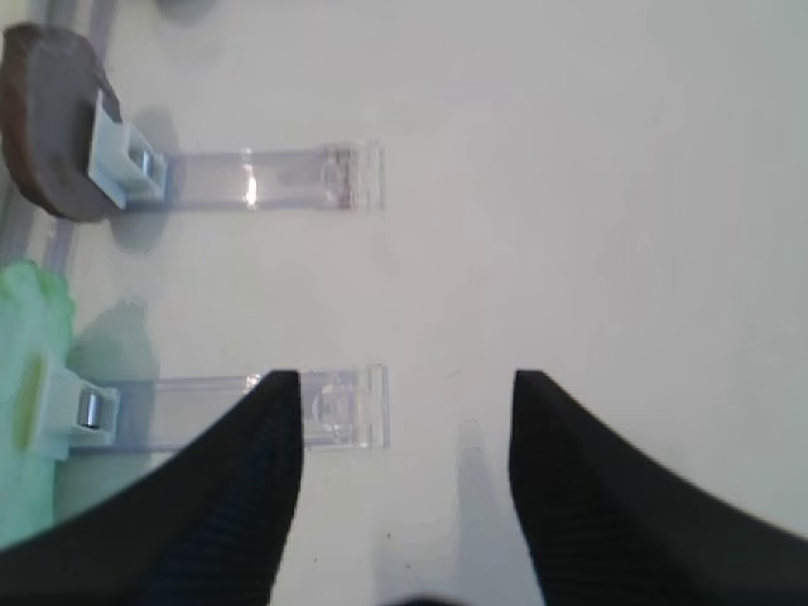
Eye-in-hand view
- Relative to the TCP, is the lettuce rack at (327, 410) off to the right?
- No
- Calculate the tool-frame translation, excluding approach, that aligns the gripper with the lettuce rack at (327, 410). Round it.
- Left 4 cm; down 10 cm
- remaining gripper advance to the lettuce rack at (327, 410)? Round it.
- 15 cm
